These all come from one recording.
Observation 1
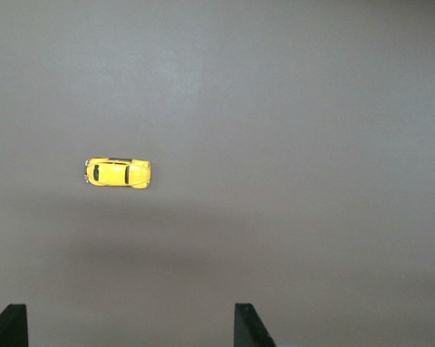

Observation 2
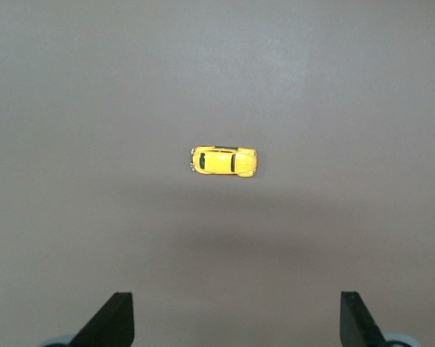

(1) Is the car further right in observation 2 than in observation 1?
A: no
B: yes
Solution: B
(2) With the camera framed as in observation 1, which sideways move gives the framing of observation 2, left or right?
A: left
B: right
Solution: A
